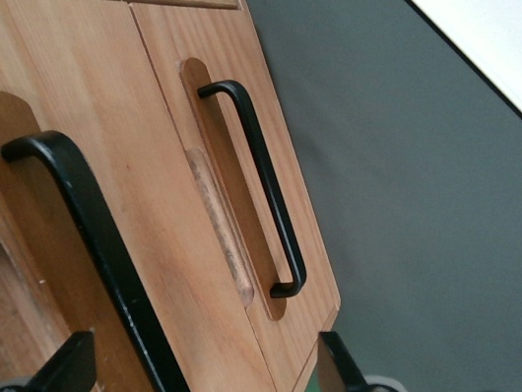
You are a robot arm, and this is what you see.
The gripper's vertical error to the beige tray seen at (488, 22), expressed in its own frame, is 0.17 meters up.
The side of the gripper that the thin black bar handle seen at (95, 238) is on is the left.
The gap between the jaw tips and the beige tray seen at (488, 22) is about 0.30 meters.
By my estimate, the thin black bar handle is 0.14 meters from the camera.
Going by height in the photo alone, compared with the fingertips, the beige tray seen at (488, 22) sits higher.
